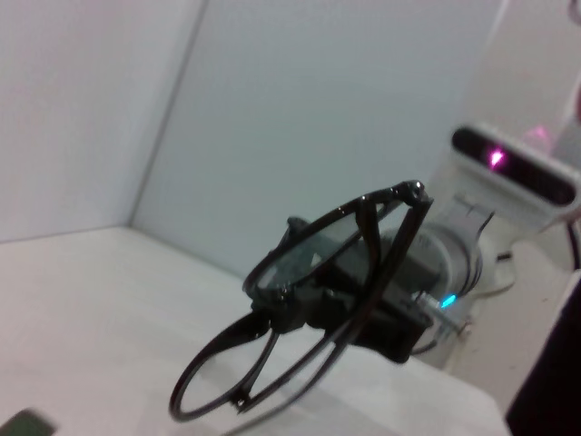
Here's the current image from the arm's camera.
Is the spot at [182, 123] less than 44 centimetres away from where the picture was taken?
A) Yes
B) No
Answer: B
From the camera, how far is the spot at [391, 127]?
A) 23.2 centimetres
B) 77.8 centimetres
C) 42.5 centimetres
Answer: B
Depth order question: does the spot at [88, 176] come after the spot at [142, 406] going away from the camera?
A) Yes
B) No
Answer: A
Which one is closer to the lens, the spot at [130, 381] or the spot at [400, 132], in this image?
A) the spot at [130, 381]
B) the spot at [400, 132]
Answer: A
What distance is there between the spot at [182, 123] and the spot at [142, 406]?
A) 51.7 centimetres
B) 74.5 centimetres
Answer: A
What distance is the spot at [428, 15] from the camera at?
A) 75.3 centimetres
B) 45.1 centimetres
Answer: A
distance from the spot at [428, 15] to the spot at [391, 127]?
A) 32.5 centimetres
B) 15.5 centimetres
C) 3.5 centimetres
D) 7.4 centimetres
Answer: B
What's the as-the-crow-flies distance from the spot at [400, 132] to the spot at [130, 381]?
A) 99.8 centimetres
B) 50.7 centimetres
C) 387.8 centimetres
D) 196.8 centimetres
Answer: B
